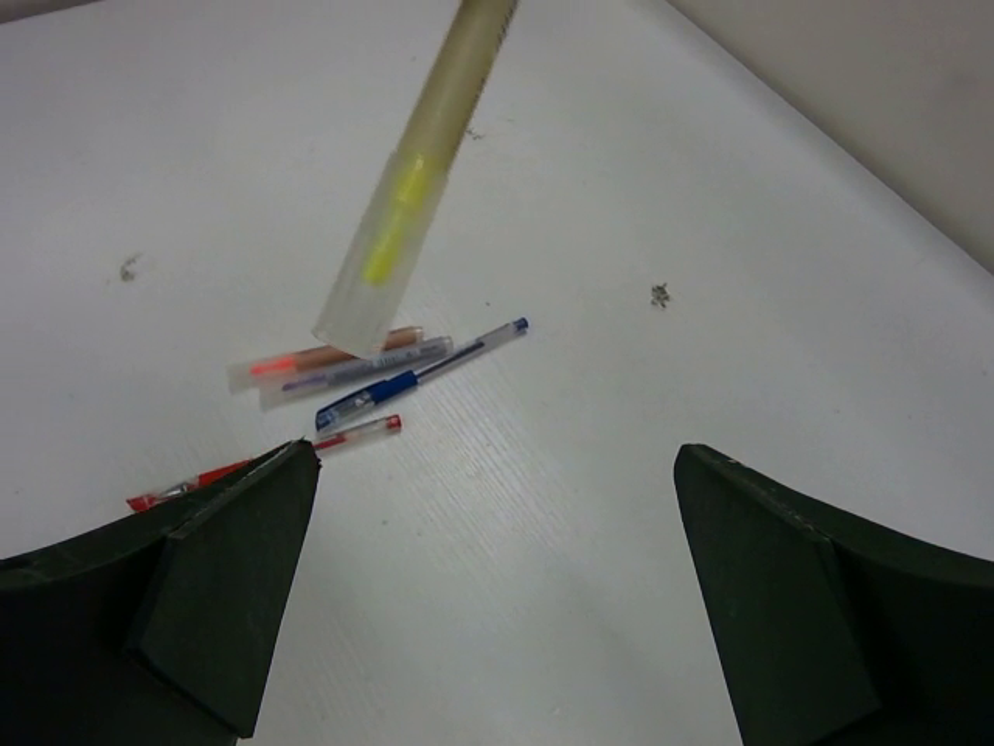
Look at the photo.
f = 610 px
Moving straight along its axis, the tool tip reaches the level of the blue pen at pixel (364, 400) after 14 cm.
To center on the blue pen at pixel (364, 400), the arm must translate left.
